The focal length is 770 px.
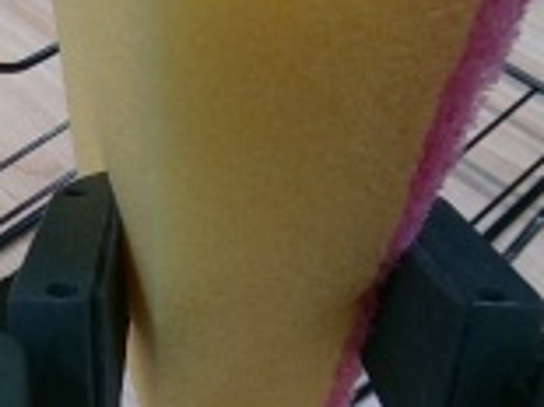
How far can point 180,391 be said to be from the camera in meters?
0.088

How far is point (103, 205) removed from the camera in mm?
89

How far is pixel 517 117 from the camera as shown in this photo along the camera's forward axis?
0.936 feet

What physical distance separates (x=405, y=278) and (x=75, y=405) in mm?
37

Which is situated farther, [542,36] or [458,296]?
[542,36]

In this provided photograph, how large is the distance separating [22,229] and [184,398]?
172 millimetres

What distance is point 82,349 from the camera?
70mm

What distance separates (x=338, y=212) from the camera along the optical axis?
72 mm

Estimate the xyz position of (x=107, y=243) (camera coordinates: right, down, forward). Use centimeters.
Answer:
(-1.8, 0.4, 8.3)

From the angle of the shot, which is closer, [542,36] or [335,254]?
[335,254]

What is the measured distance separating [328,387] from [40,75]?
0.229 metres

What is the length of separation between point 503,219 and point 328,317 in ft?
0.589

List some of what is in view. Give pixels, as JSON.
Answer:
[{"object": "sponge", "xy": [282, 57]}]

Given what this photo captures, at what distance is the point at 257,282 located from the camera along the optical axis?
0.252 ft

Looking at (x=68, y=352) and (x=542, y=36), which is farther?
(x=542, y=36)

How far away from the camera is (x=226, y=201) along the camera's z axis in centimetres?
6.7

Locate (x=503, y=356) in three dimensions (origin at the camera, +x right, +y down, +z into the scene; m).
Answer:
(0.022, 0.015, 0.076)

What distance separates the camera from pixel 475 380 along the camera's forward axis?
7.7cm
